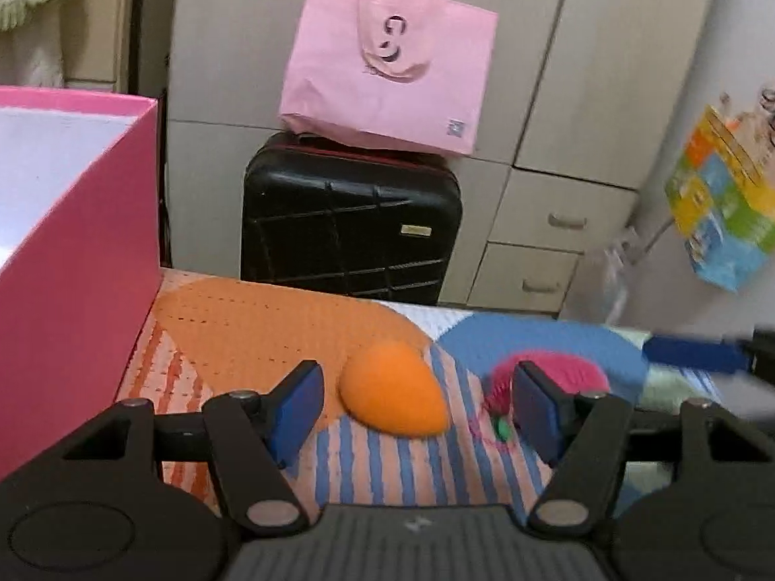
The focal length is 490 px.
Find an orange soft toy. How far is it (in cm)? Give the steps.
Position in the image: (388, 389)
Opposite edges: (351, 415), (433, 375)
Size in pixels = √((433 - 351)² + (415 - 375)²) = 91 px
True size ≈ 4.2 cm
Distance from the camera = focal length × true size / size in pixels = 490 × 4.2 / 91 = 22.6 cm
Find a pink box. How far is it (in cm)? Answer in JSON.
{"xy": [36, 186], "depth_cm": 21.6}
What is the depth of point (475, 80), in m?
0.765
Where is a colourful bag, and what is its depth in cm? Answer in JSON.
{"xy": [388, 67], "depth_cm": 74.4}
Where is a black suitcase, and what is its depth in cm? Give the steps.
Position in the image: (336, 218)
Opposite edges: (243, 202), (456, 234)
Size in pixels = √((456 - 243)² + (234 - 202)²) = 215 px
True size ≈ 34.7 cm
Distance from the camera = focal length × true size / size in pixels = 490 × 34.7 / 215 = 79.1 cm
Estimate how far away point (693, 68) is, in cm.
92.5
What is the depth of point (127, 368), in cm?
20.8
